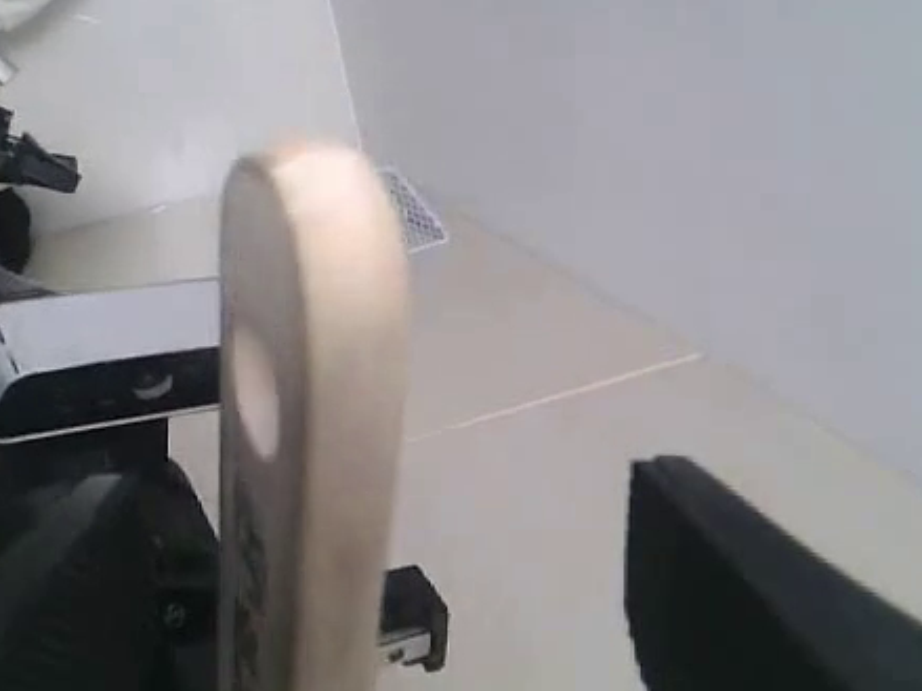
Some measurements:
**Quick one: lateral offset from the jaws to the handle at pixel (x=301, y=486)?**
8 mm left

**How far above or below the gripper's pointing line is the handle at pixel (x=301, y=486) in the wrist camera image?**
26 mm up

